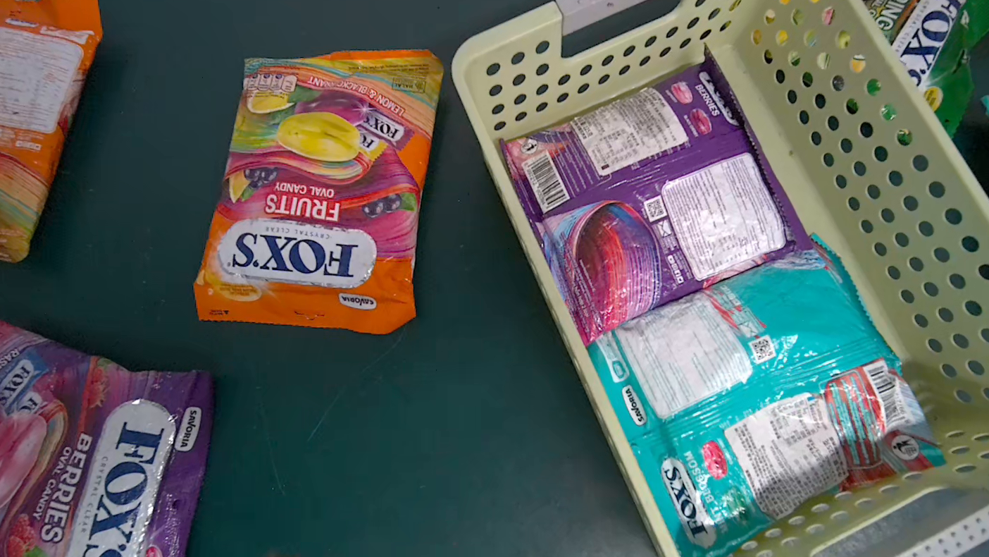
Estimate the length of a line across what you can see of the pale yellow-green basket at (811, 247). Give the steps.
Real size ≈ 20.9 cm
Endpoints: (577, 368), (967, 168)
Size in pixels = sqrt((967 - 577)^2 + (368 - 168)^2) = 438 px
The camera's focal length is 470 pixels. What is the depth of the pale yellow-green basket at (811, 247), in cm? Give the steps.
Depth = focal length * real size / size in pixels = 470 * 20.9 / 438 = 22.4 cm
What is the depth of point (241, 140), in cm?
30.1
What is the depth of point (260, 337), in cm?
29.9
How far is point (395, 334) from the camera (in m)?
0.30
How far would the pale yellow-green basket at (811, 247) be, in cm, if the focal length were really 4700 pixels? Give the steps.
Depth = focal length * real size / size in pixels = 4700 * 20.9 / 438 = 224.3 cm
